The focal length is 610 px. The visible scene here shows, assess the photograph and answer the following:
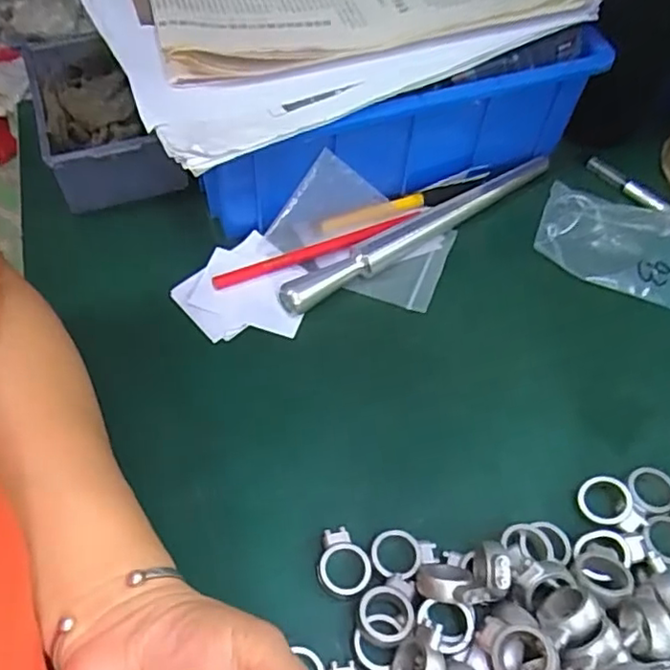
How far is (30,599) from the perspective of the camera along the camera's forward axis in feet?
0.721

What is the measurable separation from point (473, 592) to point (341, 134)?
10.82 inches

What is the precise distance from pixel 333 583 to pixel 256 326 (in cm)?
17.0

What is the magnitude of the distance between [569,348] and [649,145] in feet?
0.685

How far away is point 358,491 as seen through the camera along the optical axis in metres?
0.329

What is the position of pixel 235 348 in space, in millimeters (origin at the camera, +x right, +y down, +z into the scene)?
(-64, 9, 387)

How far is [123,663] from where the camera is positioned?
214mm

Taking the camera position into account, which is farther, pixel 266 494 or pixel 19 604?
pixel 266 494

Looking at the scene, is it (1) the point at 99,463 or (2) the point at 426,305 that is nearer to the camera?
(1) the point at 99,463

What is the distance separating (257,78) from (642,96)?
10.85 inches

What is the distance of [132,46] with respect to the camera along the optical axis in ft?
1.407

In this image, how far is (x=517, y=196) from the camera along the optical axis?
470 millimetres

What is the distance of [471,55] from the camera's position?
0.404 m

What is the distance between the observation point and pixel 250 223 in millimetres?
437

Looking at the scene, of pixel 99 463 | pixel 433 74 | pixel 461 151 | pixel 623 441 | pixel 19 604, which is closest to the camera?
pixel 19 604

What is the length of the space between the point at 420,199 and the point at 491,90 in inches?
3.29

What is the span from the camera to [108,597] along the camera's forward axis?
230mm

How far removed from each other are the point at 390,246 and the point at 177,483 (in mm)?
209

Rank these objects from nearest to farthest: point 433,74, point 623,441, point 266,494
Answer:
1. point 266,494
2. point 623,441
3. point 433,74

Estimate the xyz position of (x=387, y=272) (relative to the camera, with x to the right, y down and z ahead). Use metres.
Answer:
(0.035, -0.042, 0.422)

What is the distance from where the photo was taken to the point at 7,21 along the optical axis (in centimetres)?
235.5

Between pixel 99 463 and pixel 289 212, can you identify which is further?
pixel 289 212

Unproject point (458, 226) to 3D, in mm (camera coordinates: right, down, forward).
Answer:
(87, -76, 446)
